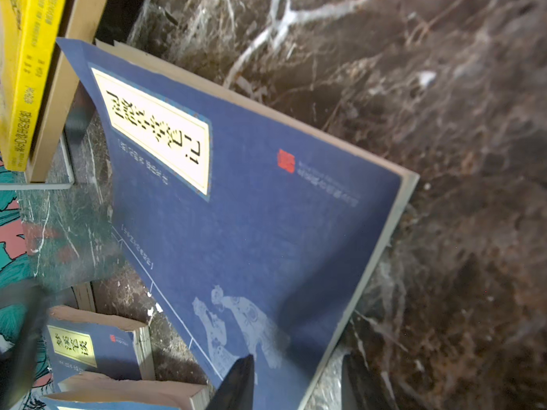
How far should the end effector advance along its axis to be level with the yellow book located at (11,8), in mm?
Something like 127 mm.
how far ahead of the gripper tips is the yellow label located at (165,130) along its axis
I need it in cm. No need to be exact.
7 cm forward.
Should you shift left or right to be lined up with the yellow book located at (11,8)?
The answer is left.
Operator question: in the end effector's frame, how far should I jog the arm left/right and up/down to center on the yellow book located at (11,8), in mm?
Shift 161 mm left and 121 mm up.
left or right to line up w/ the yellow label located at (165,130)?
Left, judging by the image.
